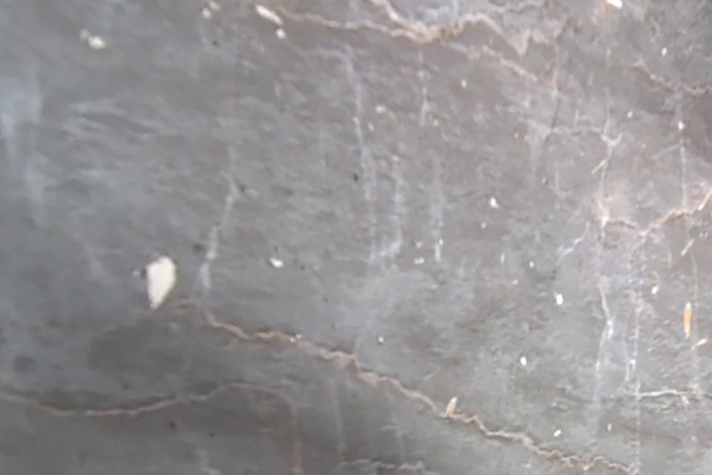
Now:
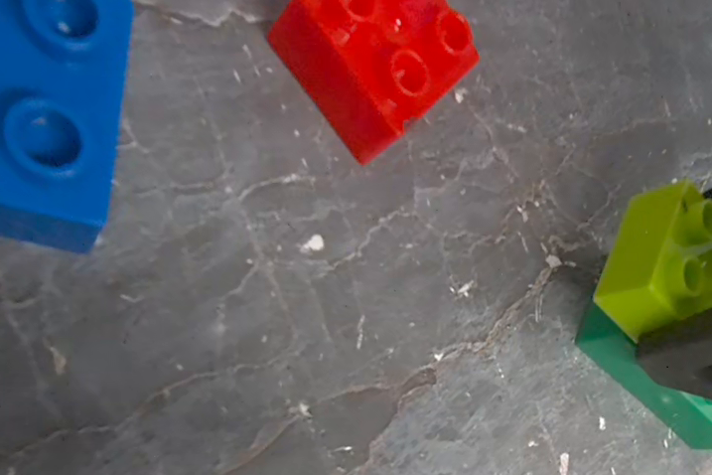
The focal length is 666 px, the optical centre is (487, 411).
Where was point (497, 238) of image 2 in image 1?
out of view
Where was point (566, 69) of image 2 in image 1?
out of view
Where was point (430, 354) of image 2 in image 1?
out of view
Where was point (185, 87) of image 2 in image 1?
out of view
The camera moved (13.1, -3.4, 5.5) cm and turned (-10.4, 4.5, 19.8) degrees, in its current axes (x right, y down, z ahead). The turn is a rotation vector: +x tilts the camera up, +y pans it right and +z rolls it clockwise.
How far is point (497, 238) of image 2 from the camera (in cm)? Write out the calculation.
In image 1: out of view, so can't triangulate
Estimated depth ≈ 18.0 cm
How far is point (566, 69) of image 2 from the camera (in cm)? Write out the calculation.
In image 1: out of view, so can't triangulate
Estimated depth ≈ 19.7 cm
